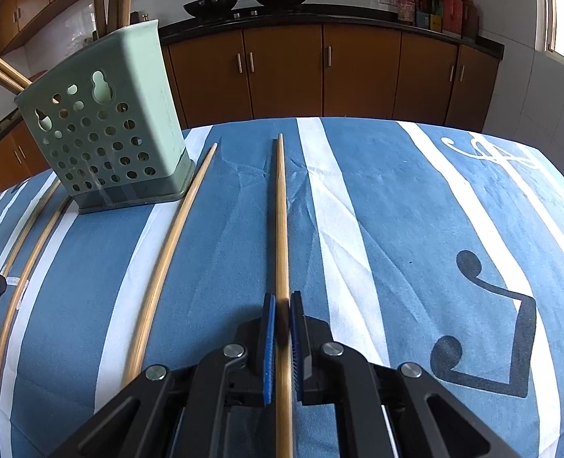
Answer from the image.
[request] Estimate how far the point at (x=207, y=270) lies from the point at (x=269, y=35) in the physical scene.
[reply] ~124.0 cm
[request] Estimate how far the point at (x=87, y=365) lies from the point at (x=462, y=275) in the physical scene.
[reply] ~24.6 cm
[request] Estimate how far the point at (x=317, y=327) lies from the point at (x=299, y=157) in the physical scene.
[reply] ~16.8 cm
